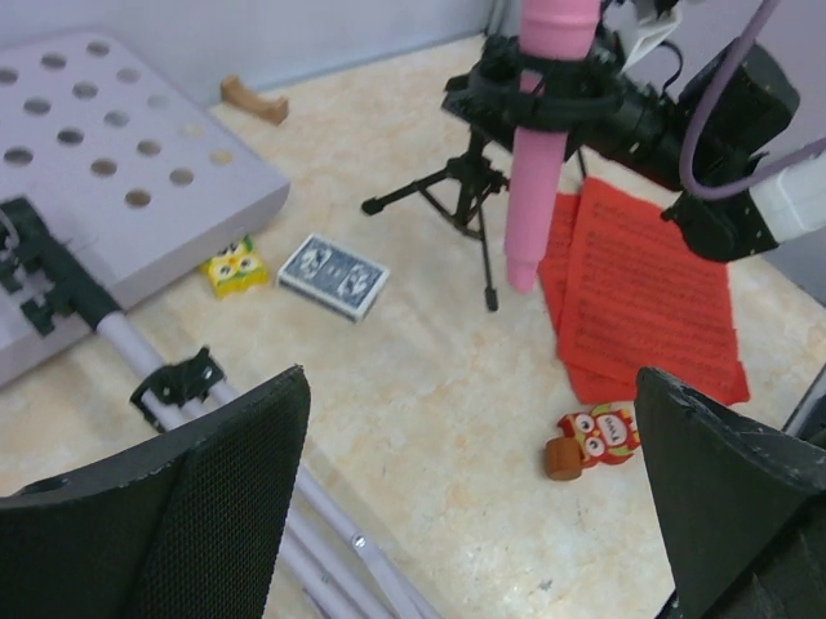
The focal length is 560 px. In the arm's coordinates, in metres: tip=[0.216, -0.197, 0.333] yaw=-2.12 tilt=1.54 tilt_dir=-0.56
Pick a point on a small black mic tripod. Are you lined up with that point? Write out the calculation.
Small black mic tripod: pixel (470, 192)
Where the gripper would land if lowered straight down: (376, 592)
Offset right in the image ~ 0.042 m
Offset up in the image ~ 0.307 m
Image right, in the arm's axes = (cos(yaw), sin(yaw)) = (cos(-2.12), sin(-2.12)) = (-0.522, -0.853)
Image up, in the arm's axes = (-sin(yaw), cos(yaw)) = (0.853, -0.522)
Move = offset right * image right + offset up * image up = 0.042 * (-0.522, -0.853) + 0.307 * (0.853, -0.522) = (0.240, -0.196) m
Goal = tip + move = (0.216, -0.197) + (0.240, -0.196) = (0.456, -0.393) m
Distance to move = sqrt(0.240**2 + (-0.196)**2) = 0.310 m
Lined up (within 0.02 m)? 0.310 >= 0.02, so no
